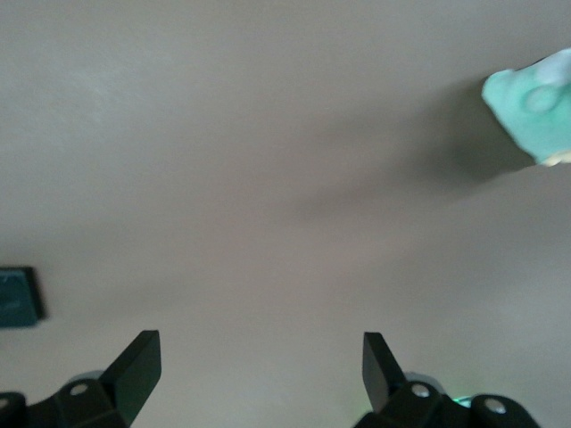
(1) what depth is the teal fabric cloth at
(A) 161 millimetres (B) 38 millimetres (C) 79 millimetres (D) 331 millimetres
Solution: (D) 331 millimetres
